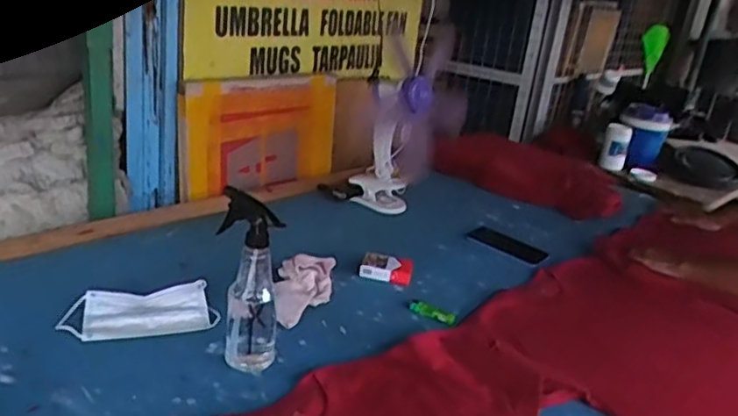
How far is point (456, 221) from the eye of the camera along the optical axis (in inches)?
56.26

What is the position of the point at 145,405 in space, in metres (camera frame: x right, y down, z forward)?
(-0.277, 0.244, 0.803)

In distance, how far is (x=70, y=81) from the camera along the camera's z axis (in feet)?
4.148

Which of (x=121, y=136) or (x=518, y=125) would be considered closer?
(x=121, y=136)

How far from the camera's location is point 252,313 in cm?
92.0

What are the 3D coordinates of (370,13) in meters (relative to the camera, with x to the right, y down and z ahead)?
(0.003, -0.503, 1.685)

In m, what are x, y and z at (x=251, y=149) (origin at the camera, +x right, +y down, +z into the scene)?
(-0.276, -0.138, 1.535)

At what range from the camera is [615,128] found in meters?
2.377

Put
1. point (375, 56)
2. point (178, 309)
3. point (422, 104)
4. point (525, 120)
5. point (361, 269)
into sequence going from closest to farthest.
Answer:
point (178, 309) < point (361, 269) < point (422, 104) < point (375, 56) < point (525, 120)

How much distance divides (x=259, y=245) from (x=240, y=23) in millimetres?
784

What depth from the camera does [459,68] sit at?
9.036ft

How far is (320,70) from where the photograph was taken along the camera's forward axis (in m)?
1.645

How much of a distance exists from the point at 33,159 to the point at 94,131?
0.128 metres

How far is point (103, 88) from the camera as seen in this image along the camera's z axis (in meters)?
1.278

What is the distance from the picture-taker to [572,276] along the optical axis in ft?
4.047

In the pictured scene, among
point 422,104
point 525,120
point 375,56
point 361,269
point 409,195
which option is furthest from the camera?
point 525,120

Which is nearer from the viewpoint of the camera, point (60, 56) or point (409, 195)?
point (60, 56)

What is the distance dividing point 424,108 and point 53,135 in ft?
2.433

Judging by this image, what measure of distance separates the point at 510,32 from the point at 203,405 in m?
2.132

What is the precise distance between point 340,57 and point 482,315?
88.1 centimetres

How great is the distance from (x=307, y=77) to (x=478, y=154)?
0.482 metres

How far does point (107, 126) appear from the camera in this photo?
4.228 feet

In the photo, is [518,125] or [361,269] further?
[518,125]
